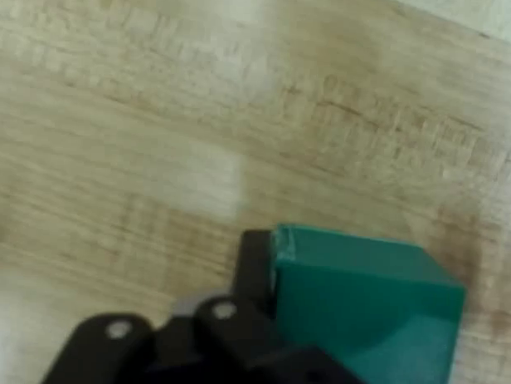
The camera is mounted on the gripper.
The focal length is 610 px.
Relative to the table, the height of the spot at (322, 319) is 1.7 inches.
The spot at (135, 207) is 0.0 inches above the table.
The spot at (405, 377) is 1.5 inches above the table.
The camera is 7.2 inches above the table.
